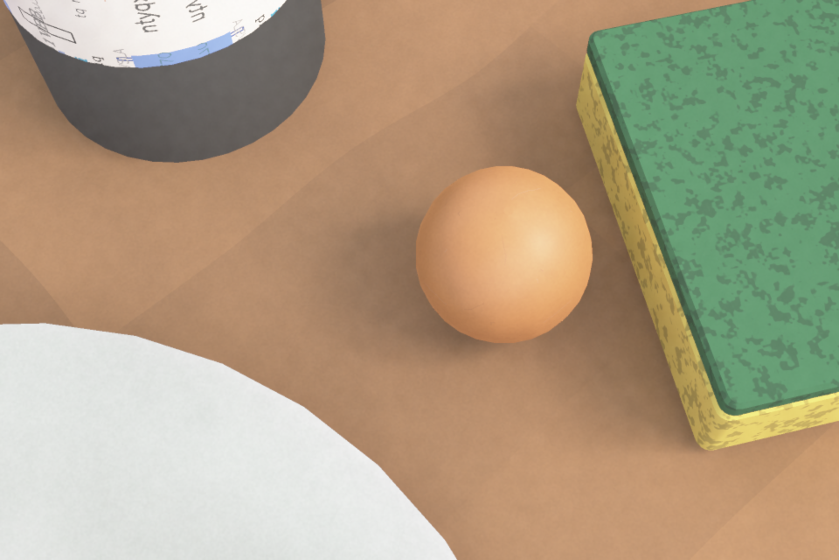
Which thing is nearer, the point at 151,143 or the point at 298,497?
the point at 298,497

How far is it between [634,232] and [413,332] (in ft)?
0.188

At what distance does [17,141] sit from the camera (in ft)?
0.975

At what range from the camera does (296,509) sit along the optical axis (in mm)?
240

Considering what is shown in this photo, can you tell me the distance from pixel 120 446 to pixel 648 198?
0.128m

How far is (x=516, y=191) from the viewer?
9.58 inches

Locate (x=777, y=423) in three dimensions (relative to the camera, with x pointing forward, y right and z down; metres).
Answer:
(0.248, 0.078, 0.031)

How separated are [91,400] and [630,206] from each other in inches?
5.14

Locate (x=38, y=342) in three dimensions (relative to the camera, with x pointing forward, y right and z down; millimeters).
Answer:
(255, -85, 14)

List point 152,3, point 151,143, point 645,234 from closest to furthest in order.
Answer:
point 152,3 < point 645,234 < point 151,143

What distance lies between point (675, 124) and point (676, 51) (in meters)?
0.021

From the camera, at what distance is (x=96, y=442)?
24.8 centimetres

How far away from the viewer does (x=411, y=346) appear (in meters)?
0.270

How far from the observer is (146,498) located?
244mm

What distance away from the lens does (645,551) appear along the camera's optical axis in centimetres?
24.8

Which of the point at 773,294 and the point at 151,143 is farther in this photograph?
the point at 151,143

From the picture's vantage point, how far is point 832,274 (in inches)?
9.61

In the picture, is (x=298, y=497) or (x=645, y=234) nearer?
(x=298, y=497)

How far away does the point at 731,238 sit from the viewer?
248mm

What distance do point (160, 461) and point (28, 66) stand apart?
0.125 meters

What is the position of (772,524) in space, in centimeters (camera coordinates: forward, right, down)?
(25.0, 7.7, 5.4)

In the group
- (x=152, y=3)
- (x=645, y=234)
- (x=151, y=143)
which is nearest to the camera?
(x=152, y=3)

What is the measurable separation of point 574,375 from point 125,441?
0.103 meters
